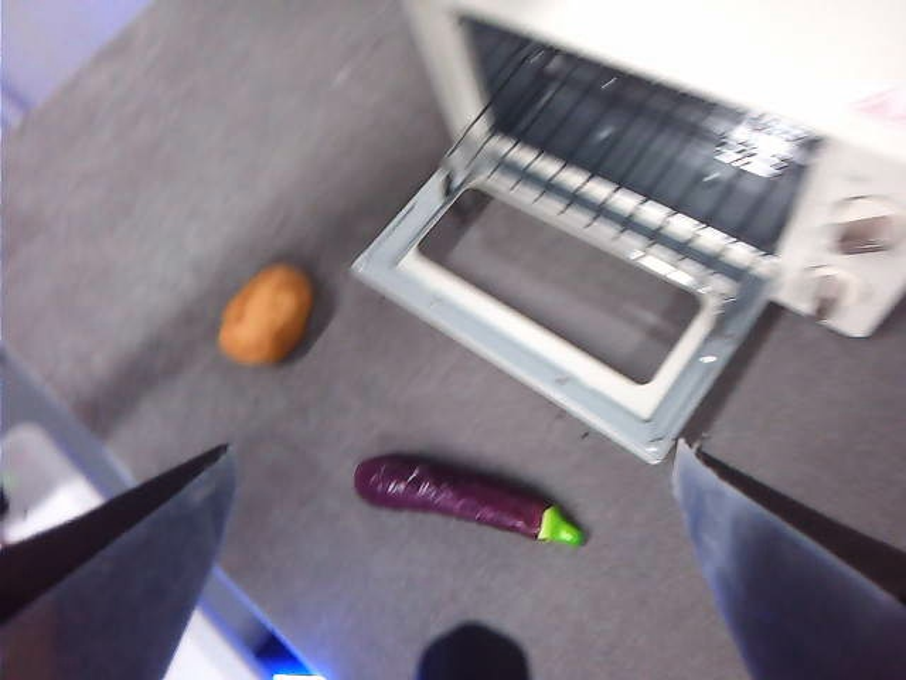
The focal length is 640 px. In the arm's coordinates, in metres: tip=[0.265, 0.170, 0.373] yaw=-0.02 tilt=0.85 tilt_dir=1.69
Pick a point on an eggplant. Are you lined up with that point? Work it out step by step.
Eggplant: at (460, 496)
Going straight down, the gripper lands at: (539, 613)
Error right in the picture ≈ -0.050 m
Error up in the picture ≈ 0.072 m
Picture right, in the arm's axes = (cos(yaw), sin(yaw)) = (cos(-0.02), sin(-0.02)) = (1.000, -0.020)
Picture up, in the arm's axes = (-sin(yaw), cos(yaw)) = (0.020, 1.000)
Move = error right × picture right + error up × picture up = -0.050 × (1.000, -0.020) + 0.072 × (0.020, 1.000) = (-0.049, 0.073) m
New position = tip + move = (0.265, 0.170) + (-0.049, 0.073) = (0.216, 0.243) m
Length of the move = √((-0.049)² + 0.073²) = 0.088 m
Lined up (within 0.02 m)? 0.088 ≥ 0.02, so no
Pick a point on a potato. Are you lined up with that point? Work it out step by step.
Potato: at (266, 313)
Going straight down, the gripper lands at: (539, 613)
Error right in the picture ≈ -0.216 m
Error up in the picture ≈ 0.229 m
Picture right, in the arm's axes = (cos(yaw), sin(yaw)) = (cos(-0.02), sin(-0.02)) = (1.000, -0.020)
Picture up, in the arm's axes = (-sin(yaw), cos(yaw)) = (0.020, 1.000)
Move = error right × picture right + error up × picture up = -0.216 × (1.000, -0.020) + 0.229 × (0.020, 1.000) = (-0.211, 0.233) m
New position = tip + move = (0.265, 0.170) + (-0.211, 0.233) = (0.054, 0.403) m
Length of the move = √((-0.211)² + 0.233²) = 0.314 m
Lined up (within 0.02 m)? 0.314 ≥ 0.02, so no
